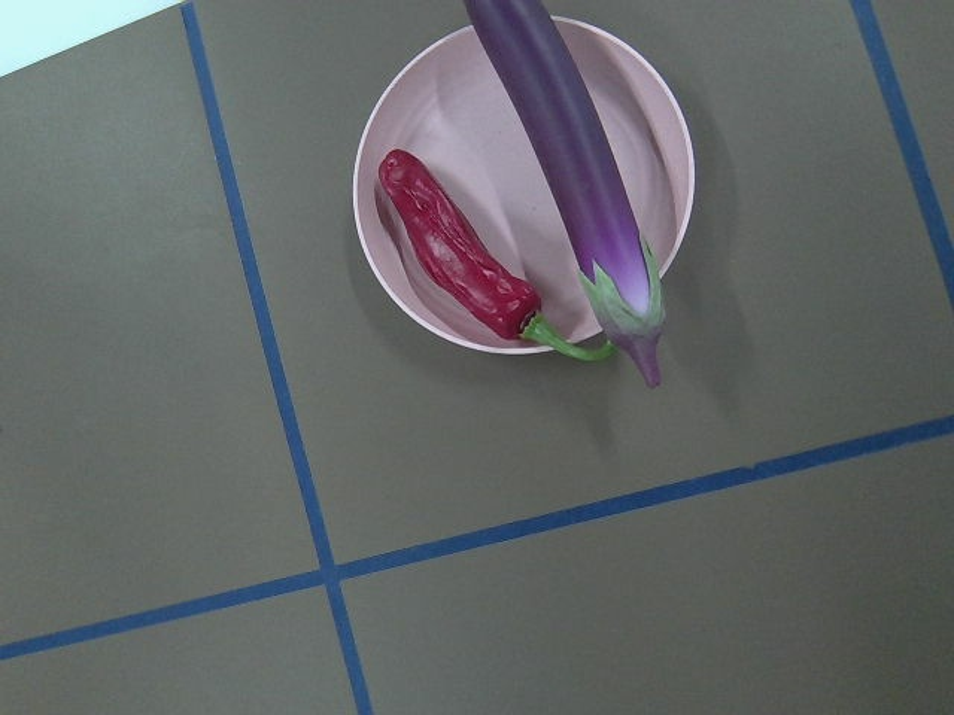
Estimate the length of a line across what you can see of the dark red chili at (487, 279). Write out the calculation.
True span: about 15.8 cm
Edges: (379, 174), (563, 352)
Apparent span = sqrt((563 - 379)^2 + (352 - 174)^2) = 256 px
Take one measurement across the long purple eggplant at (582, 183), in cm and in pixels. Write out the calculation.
True span: about 3.6 cm
Edges: (553, 196), (617, 168)
Apparent span = sqrt((617 - 553)^2 + (196 - 168)^2) = 70 px
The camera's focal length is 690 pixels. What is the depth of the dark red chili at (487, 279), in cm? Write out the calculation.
Distance from the camera = focal length * true span / apparent span = 690 * 15.8 / 256 = 42.6 cm
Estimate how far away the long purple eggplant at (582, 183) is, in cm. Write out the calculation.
Distance from the camera = focal length * true span / apparent span = 690 * 3.6 / 70 = 35.5 cm
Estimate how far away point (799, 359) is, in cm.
40.1
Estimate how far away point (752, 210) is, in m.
0.408
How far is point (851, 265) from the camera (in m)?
0.398
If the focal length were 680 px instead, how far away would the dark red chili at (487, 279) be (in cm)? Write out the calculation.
Distance from the camera = focal length * true span / apparent span = 680 * 15.8 / 256 = 42.0 cm
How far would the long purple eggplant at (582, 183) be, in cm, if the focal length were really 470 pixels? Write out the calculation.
Distance from the camera = focal length * true span / apparent span = 470 * 3.6 / 70 = 24.2 cm
